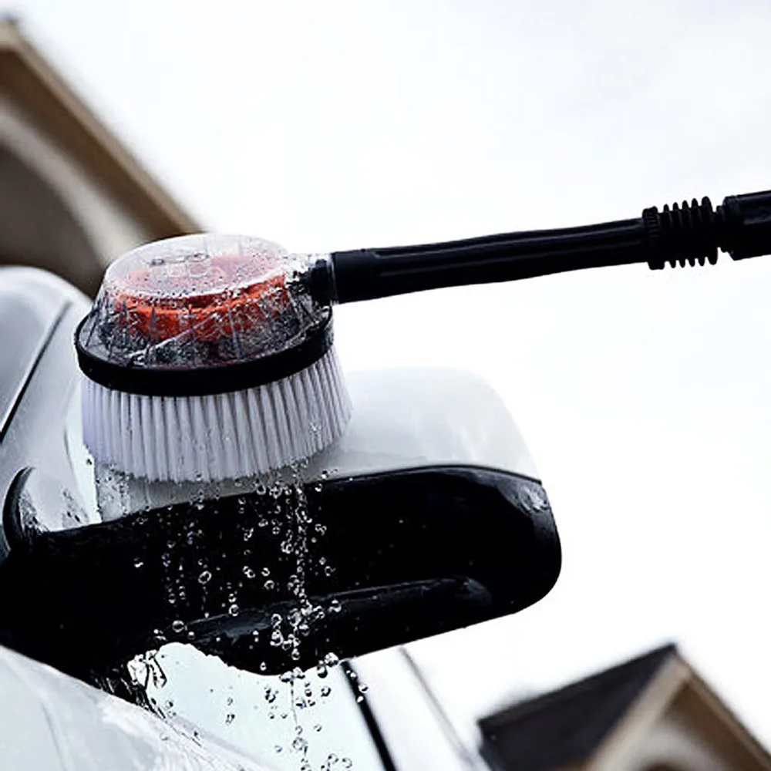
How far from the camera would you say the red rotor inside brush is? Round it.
The red rotor inside brush sits about 1.4 meters away.
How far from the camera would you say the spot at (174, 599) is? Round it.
The spot at (174, 599) sits about 1.4 meters away.
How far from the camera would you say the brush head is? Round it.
The brush head sits about 1.4 meters away.
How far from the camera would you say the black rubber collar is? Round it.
The black rubber collar sits about 1.4 meters away.
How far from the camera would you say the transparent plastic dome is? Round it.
The transparent plastic dome sits about 1.4 meters away.
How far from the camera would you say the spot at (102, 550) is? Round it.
The spot at (102, 550) sits about 1.4 meters away.
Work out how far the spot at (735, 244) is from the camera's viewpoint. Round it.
I'd say 1.5 meters.
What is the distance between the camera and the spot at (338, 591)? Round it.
Roughly 1.5 meters from the viewpoint.
